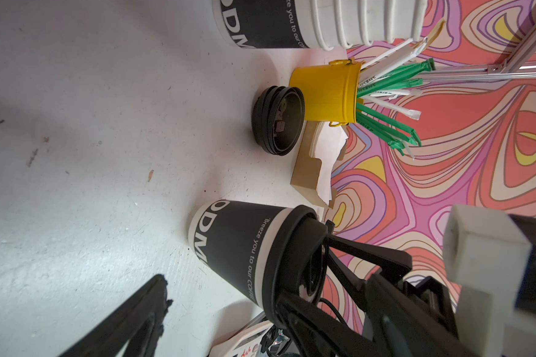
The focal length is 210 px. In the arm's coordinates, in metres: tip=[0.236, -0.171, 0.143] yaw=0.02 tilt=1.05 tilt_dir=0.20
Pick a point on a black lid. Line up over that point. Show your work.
Black lid: at (294, 241)
Spot straight below the gripper: (119, 213)
Error right in the picture ≈ 0.062 m
Error up in the picture ≈ -0.018 m
Picture right, in the arm's axes = (cos(yaw), sin(yaw)) = (cos(0.02), sin(0.02)) = (1.000, 0.020)
Picture up, in the arm's axes = (-sin(yaw), cos(yaw)) = (-0.020, 1.000)
Move = error right * picture right + error up * picture up = 0.062 * (1.000, 0.020) + (-0.018) * (-0.020, 1.000) = (0.062, -0.017) m
Target = tip + move = (0.236, -0.171) + (0.062, -0.017) = (0.298, -0.188) m
Length of the move = sqrt(0.062^2 + (-0.017)^2) = 0.064 m
Lined up before moving (within 0.02 m)? 0.064 >= 0.02, so no
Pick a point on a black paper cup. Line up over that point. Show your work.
Black paper cup: at (238, 241)
Spot straight below the gripper: (119, 213)
Error right in the picture ≈ 0.048 m
Error up in the picture ≈ -0.026 m
Picture right, in the arm's axes = (cos(yaw), sin(yaw)) = (cos(0.02), sin(0.02)) = (1.000, 0.020)
Picture up, in the arm's axes = (-sin(yaw), cos(yaw)) = (-0.020, 1.000)
Move = error right * picture right + error up * picture up = 0.048 * (1.000, 0.020) + (-0.026) * (-0.020, 1.000) = (0.049, -0.025) m
Target = tip + move = (0.236, -0.171) + (0.049, -0.025) = (0.285, -0.196) m
Length of the move = sqrt(0.049^2 + (-0.025)^2) = 0.055 m
Lined up before moving (within 0.02 m)? 0.055 >= 0.02, so no
